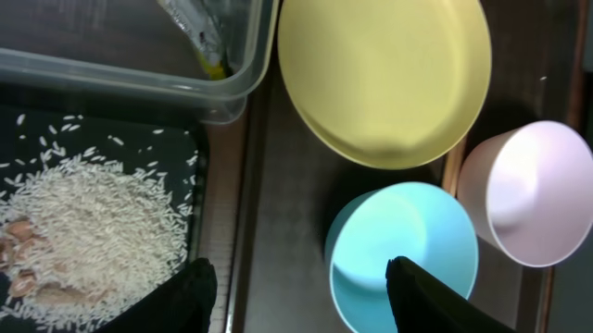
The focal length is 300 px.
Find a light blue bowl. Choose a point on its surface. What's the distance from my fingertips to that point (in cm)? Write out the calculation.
Where the fingertips would meet: at (295, 273), depth ≈ 9.5 cm
Light blue bowl: at (404, 220), depth ≈ 25.6 cm
Forward = object depth − fingertip depth = 25.6 − 9.5 = 16.1 cm
Right of the fingertips ≈ 9.1 cm
Down from the fingertips ≈ 1.2 cm
Straight-line distance = √(forward² + right² + down²) = √(16.1² + 9.1² + 1.2²) = 18.5 cm
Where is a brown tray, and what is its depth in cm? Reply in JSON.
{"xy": [295, 194], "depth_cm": 23.9}
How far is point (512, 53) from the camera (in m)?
0.287
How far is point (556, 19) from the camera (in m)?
0.298
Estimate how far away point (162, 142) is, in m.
0.214
